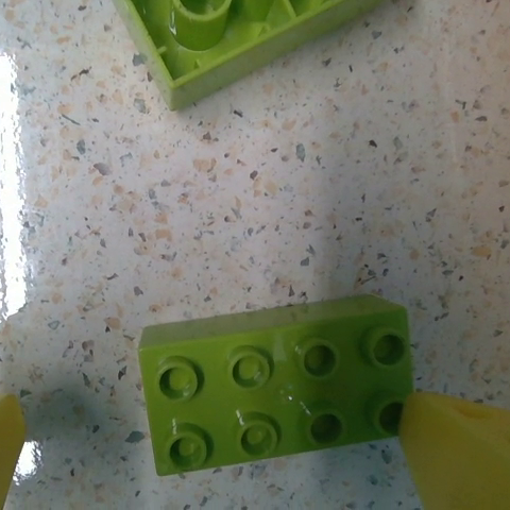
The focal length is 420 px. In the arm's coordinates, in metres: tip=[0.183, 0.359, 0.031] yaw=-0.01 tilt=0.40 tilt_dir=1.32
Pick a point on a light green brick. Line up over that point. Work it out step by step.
Light green brick: at (277, 398)
Spot straight below the gripper: (209, 407)
Offset right in the picture ≈ 0.016 m
Offset up in the picture ≈ 0.002 m
Picture right, in the arm's axes = (cos(yaw), sin(yaw)) = (cos(-0.01), sin(-0.01)) = (1.000, -0.010)
Picture up, in the arm's axes = (-sin(yaw), cos(yaw)) = (0.010, 1.000)
Move = offset right × picture right + offset up × picture up = 0.016 × (1.000, -0.010) + 0.002 × (0.010, 1.000) = (0.016, 0.002) m
Goal = tip + move = (0.183, 0.359) + (0.016, 0.002) = (0.199, 0.361) m
Distance to move = √(0.016² + 0.002²) = 0.016 m
Already lined up (within 0.02 m)? 0.016 < 0.02, so yes
